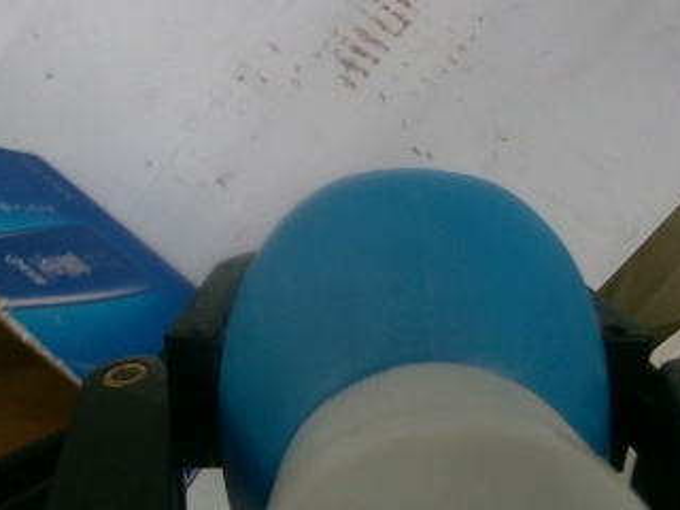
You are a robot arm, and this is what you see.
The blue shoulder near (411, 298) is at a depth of 7.2cm.
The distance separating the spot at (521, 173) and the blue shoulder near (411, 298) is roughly 28.2cm.
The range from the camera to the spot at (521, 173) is 32.1cm.
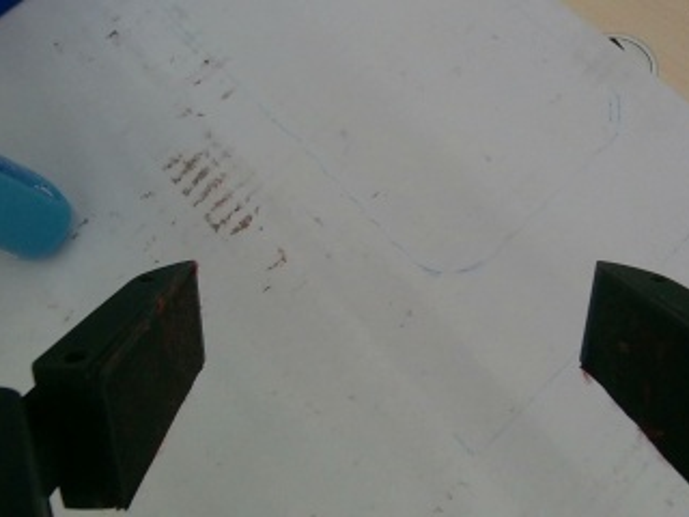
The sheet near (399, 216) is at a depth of 30.9cm.
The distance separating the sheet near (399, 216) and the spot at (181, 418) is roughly 18.6cm.
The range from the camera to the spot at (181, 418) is 28.4cm.
